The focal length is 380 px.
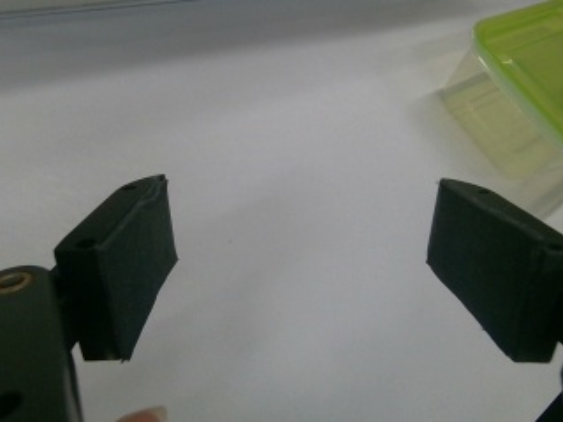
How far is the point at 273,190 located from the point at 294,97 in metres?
0.069

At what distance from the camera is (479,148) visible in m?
0.264

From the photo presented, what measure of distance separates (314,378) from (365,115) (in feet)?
0.526

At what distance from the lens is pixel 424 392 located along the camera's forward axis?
0.172 meters

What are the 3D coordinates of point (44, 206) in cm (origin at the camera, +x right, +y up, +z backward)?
(-9.7, 0.2, -15.5)

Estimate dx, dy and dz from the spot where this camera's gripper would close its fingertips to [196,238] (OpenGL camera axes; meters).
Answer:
(-0.041, -0.017, -0.062)

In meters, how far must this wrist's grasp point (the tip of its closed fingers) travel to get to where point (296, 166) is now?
0.100

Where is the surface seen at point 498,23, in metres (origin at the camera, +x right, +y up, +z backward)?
(0.139, 0.120, -0.245)

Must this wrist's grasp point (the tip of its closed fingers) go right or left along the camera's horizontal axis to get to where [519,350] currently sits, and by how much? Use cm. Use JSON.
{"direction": "right", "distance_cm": 4.9}

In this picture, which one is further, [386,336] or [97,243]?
[386,336]

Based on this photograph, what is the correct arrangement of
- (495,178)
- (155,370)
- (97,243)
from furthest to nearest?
(495,178)
(155,370)
(97,243)

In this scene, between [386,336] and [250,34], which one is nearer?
[386,336]

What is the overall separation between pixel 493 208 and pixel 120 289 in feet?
0.278

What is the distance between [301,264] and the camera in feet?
0.594

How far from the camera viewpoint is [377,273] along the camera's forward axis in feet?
0.631

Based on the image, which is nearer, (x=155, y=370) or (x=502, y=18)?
(x=155, y=370)

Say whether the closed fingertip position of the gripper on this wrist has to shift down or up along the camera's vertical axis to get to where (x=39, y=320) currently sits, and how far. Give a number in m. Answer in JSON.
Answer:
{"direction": "down", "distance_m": 0.022}

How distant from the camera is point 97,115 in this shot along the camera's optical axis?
0.595ft

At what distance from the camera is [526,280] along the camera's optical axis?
7.9 centimetres

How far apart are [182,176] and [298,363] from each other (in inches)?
3.90

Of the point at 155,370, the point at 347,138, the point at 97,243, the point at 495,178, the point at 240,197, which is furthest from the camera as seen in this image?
the point at 495,178

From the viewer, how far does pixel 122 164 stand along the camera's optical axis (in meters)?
0.174

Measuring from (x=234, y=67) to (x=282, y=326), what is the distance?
0.490ft

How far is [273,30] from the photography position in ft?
0.821

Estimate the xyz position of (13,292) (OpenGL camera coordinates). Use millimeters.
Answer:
(-47, -14, -66)

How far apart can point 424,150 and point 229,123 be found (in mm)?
127

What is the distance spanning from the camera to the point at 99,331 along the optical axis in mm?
75
